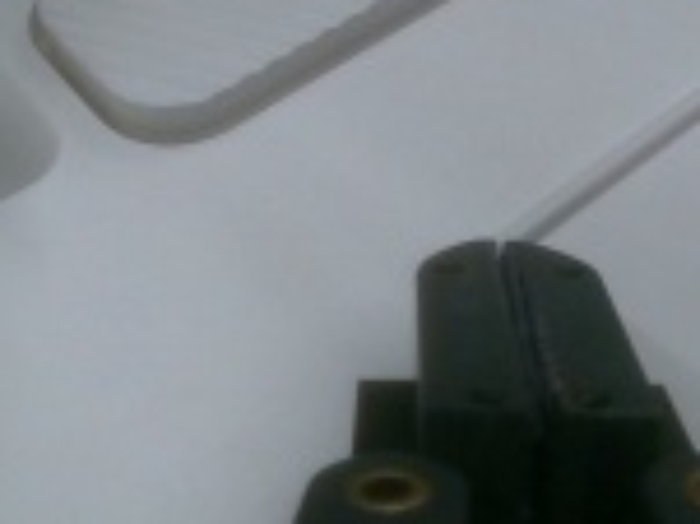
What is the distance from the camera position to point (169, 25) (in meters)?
0.14

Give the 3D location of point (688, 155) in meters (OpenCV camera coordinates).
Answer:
(0.045, -0.014, 0.132)

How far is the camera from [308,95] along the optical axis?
0.14 m

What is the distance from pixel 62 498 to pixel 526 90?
0.08 meters

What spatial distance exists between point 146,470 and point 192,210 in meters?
0.03

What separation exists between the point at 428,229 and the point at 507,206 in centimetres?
1.1

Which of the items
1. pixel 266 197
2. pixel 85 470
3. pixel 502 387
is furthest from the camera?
pixel 266 197

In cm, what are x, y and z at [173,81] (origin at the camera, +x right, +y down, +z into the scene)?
(-2.3, -2.4, 13.3)

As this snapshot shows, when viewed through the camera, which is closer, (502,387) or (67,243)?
(502,387)

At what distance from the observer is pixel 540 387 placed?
80mm

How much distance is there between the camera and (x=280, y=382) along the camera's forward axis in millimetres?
112

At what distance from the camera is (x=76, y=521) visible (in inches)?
4.07

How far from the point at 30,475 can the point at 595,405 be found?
0.06m

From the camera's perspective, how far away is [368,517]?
0.07 m

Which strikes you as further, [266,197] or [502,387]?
[266,197]

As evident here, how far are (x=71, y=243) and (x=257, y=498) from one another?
0.04 metres

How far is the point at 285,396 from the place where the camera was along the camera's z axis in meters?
0.11

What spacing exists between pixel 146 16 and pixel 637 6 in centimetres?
7.1

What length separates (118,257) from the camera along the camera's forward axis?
12.2cm

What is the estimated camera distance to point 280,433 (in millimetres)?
109

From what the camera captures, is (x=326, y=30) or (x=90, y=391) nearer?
(x=90, y=391)

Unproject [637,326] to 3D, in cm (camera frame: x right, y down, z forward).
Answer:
(3.4, 0.8, 11.8)

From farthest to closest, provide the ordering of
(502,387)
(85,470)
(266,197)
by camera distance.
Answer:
(266,197) → (85,470) → (502,387)
